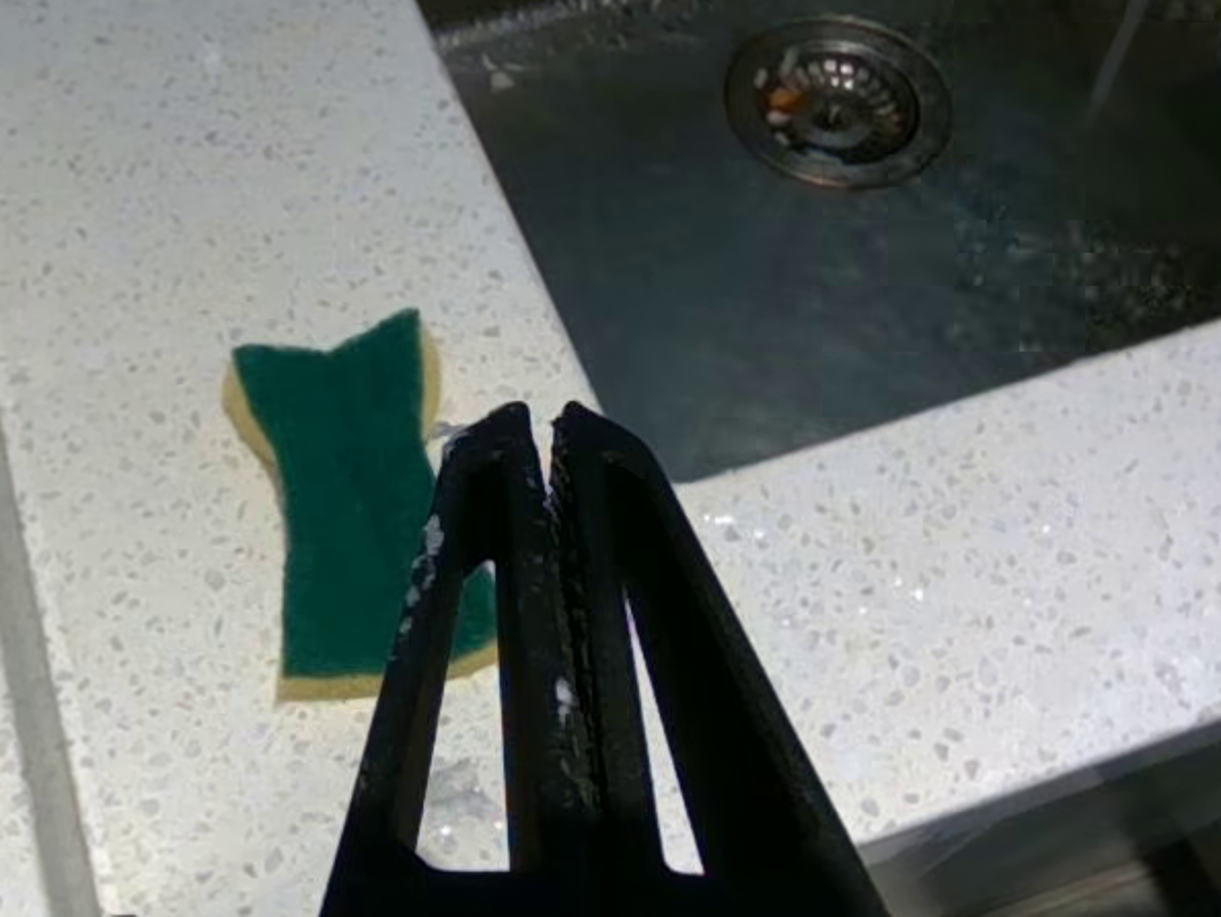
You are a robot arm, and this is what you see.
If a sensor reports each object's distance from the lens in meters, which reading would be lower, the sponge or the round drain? The sponge
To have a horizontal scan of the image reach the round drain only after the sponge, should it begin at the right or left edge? Left
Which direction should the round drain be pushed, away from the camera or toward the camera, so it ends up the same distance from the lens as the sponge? Toward the camera
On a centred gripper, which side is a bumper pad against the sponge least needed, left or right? Right
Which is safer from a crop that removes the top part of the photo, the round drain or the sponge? The sponge
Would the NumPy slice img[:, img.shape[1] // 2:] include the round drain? Yes
